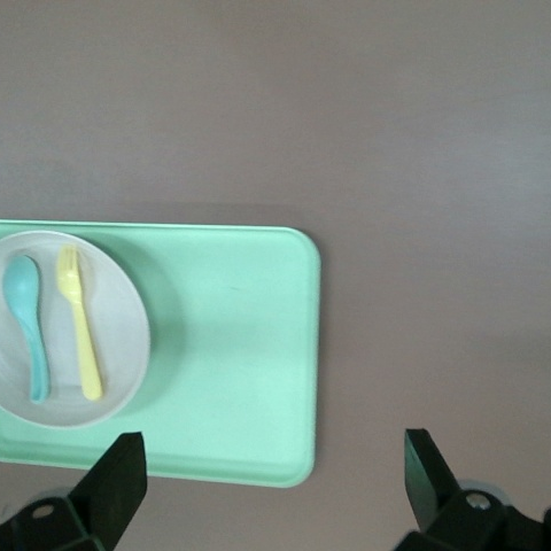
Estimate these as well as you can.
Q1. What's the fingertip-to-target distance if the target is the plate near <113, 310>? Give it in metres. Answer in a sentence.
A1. The distance from the fingertips to the plate near <113, 310> is 0.340 metres.

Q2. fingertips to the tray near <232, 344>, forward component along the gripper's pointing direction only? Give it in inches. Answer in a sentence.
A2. Along the gripper's pointing direction, the tray near <232, 344> lies ahead of the fingertips by 11.0 inches.

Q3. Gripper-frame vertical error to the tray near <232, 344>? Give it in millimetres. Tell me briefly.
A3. Move 40 millimetres down.

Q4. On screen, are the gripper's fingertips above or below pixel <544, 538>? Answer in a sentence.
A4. In the photo, the gripper's fingertips are above pixel <544, 538>.

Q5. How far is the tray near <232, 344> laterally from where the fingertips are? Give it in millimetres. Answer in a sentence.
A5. With respect to the gripper tips, the lateral displacement of the tray near <232, 344> is 59 millimetres to the left.

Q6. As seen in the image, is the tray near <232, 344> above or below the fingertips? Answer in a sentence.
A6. In the image, the tray near <232, 344> is above the fingertips.

